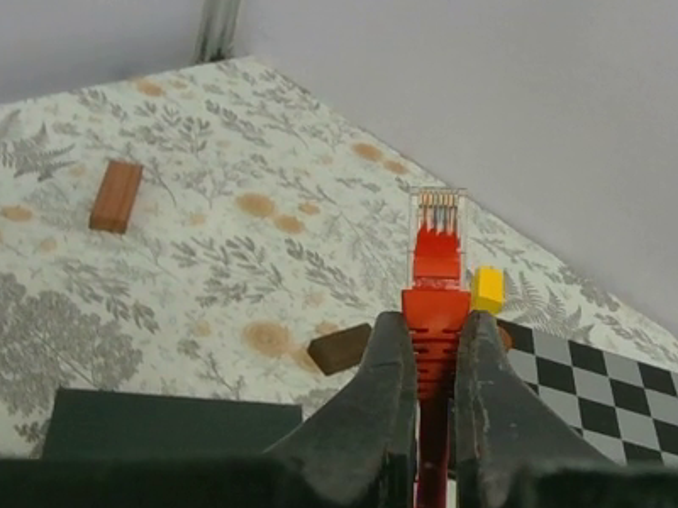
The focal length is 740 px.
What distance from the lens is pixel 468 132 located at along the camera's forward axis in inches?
33.22

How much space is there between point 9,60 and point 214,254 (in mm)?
330

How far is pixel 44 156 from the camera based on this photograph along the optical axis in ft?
2.341

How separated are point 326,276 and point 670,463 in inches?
13.28

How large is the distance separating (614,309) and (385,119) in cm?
36.0

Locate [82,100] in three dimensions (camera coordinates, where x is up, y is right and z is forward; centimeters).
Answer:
(16.1, -26.4, 80.3)

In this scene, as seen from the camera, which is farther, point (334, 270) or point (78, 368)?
point (334, 270)

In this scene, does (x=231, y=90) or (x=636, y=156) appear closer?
(x=636, y=156)

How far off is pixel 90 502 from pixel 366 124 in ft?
2.993

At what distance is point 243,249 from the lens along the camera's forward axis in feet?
2.252

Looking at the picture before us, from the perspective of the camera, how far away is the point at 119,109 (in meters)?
0.811

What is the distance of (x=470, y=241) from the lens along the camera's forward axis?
0.802 m

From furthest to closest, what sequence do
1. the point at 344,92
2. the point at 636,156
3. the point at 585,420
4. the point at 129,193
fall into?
the point at 344,92 > the point at 636,156 > the point at 129,193 > the point at 585,420

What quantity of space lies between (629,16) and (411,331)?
0.665 meters

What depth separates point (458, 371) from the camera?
10.6 centimetres

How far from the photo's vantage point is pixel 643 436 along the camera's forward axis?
578 mm

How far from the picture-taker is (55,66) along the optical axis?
0.849m

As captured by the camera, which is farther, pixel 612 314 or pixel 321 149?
pixel 321 149

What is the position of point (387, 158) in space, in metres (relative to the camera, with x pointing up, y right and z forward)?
(0.117, 0.061, 0.894)

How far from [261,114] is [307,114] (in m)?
0.060

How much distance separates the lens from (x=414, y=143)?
35.30 inches

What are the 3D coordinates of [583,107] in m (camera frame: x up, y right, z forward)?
(0.156, 0.259, 0.746)

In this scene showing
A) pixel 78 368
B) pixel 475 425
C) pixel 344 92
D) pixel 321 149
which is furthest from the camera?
pixel 344 92
